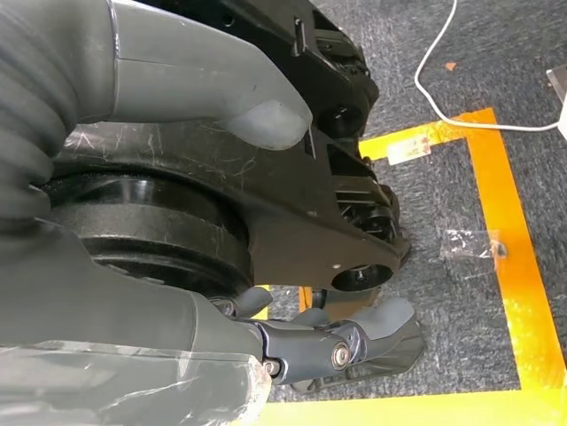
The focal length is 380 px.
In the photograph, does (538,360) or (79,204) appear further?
(538,360)

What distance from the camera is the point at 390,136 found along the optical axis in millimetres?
795

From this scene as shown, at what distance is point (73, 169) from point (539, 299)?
0.588 meters

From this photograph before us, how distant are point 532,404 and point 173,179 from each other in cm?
53.7

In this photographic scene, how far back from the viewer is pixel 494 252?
0.572m

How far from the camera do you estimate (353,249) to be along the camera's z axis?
0.233 m

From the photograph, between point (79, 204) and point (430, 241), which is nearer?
point (79, 204)

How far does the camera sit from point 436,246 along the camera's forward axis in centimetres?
62.4

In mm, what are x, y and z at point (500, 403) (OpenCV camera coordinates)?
(286, 250, 475)

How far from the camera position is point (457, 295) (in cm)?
56.8

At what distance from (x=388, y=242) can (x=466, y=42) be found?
0.791 metres

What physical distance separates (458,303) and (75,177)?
1.832ft

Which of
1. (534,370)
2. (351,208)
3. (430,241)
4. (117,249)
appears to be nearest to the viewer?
(117,249)

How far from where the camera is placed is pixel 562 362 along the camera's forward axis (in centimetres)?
46.4

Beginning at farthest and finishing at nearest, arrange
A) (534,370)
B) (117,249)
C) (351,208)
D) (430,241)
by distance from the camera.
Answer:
(430,241), (534,370), (351,208), (117,249)

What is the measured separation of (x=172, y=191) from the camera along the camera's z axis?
0.156 metres

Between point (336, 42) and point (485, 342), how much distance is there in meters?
0.453

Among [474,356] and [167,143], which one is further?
[474,356]

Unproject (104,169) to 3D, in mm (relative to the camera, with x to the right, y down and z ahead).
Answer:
(-68, -16, 150)

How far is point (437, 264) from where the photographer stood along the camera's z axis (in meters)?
0.608

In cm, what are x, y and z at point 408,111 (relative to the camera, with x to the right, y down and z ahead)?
(27.2, -21.9, 80.9)

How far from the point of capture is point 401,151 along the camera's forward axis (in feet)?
2.484

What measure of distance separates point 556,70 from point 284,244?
2.503ft
